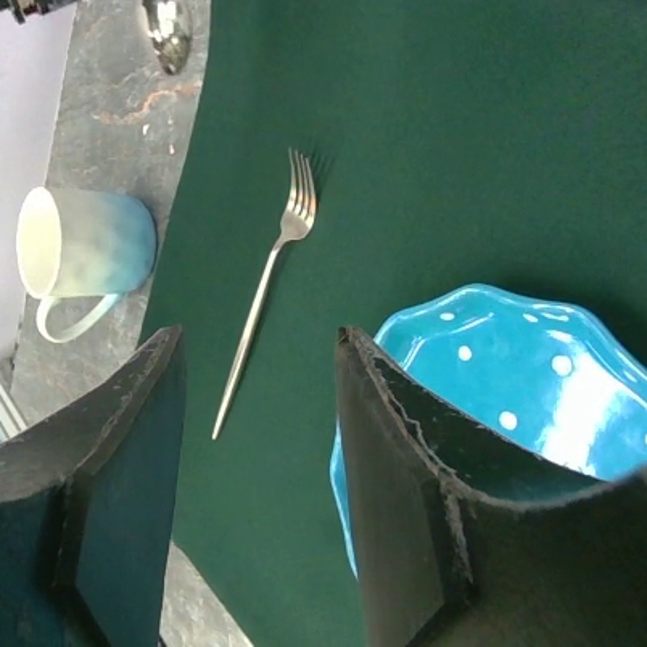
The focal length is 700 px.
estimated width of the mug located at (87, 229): 4.3 inches
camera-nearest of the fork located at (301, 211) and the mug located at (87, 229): The fork
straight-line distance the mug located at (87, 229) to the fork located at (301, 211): 7.5 inches
